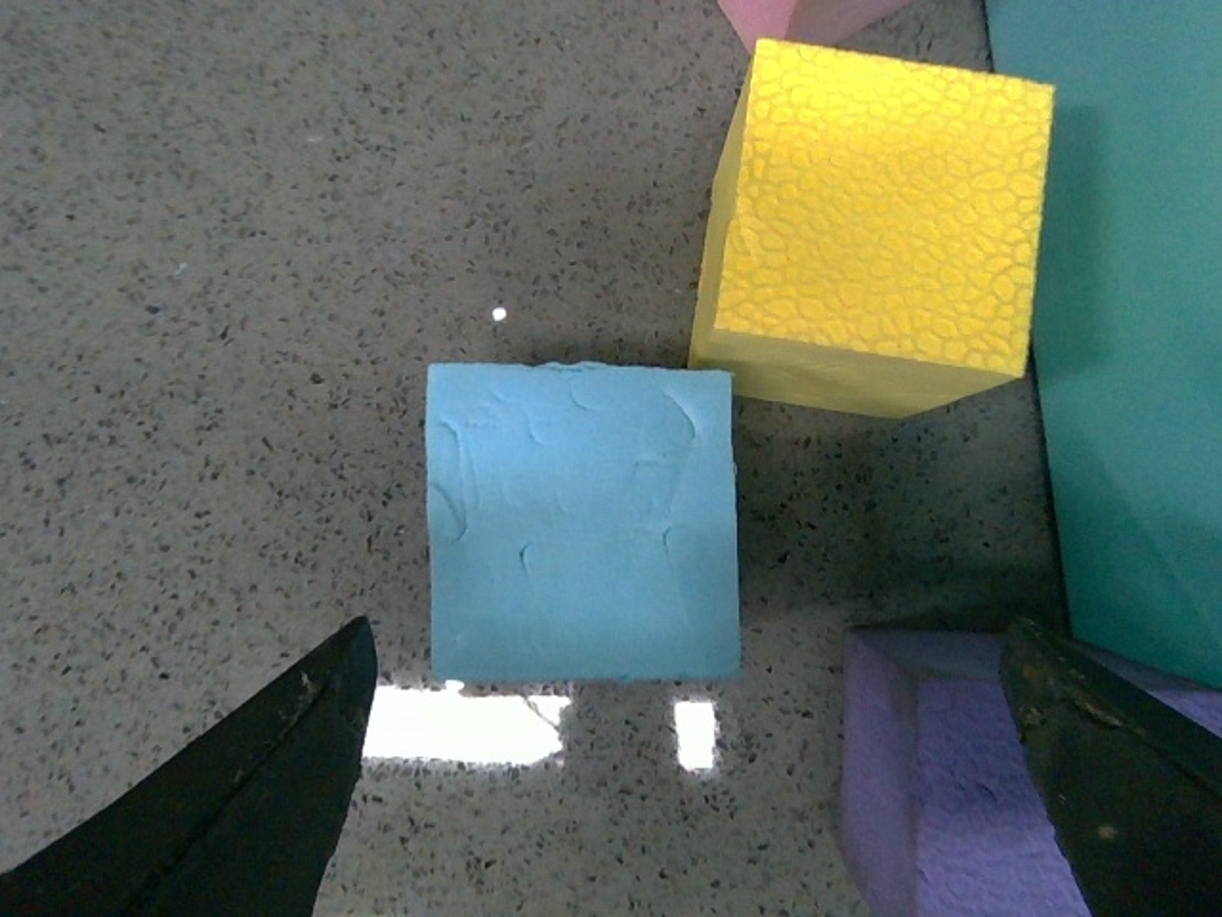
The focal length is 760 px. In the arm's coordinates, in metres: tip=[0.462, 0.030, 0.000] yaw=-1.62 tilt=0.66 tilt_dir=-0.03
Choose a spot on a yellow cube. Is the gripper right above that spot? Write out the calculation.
Yellow cube: pixel (867, 276)
Where the gripper would land: (656, 619)
Gap right in the picture ≈ 0.038 m
Gap up in the picture ≈ 0.064 m
Picture right, in the arm's axes = (cos(yaw), sin(yaw)) = (cos(-1.62), sin(-1.62)) = (-0.049, -0.999)
Picture up, in the arm's axes = (-sin(yaw), cos(yaw)) = (0.999, -0.049)
Move = gap right · picture right + gap up · picture up = 0.038 · (-0.049, -0.999) + 0.064 · (0.999, -0.049) = (0.062, -0.041) m
Target = tip + move = (0.462, 0.030) + (0.062, -0.041) = (0.524, -0.011) m
Distance to move = √(0.062² + (-0.041)²) = 0.074 m
Lined up (within 0.02 m)? 0.074 ≥ 0.02, so no
